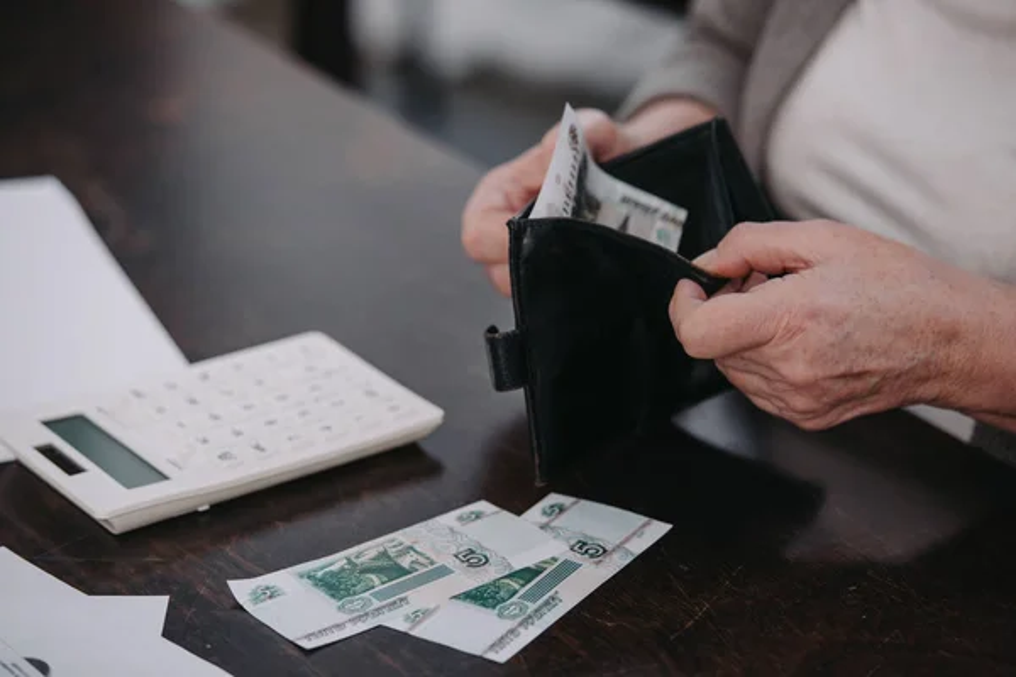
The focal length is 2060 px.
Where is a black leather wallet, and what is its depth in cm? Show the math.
Position in the image: (618, 302)
Edges: (537, 481), (720, 119)
Size in pixels = √((720 - 537)² + (481 - 119)²) = 406 px
Real size ≈ 14.7 cm
Depth = focal length × real size / size in pixels = 2060 × 14.7 / 406 = 74.6 cm
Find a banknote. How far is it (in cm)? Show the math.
Position in the image: (392, 576)
Edges: (253, 613), (544, 532)
Size in pixels = √((544 - 253)² + (613 - 532)²) = 302 px
Real size ≈ 10.3 cm
Depth = focal length × real size / size in pixels = 2060 × 10.3 / 302 = 70.3 cm
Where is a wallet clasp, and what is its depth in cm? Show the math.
Position in the image: (505, 359)
Edges: (496, 327), (512, 390)
Size in pixels = √((512 - 496)² + (390 - 327)²) = 65 px
Real size ≈ 2.3 cm
Depth = focal length × real size / size in pixels = 2060 × 2.3 / 65 = 72.9 cm
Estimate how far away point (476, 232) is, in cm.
85.0
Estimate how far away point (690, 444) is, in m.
0.791
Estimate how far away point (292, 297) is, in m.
0.901
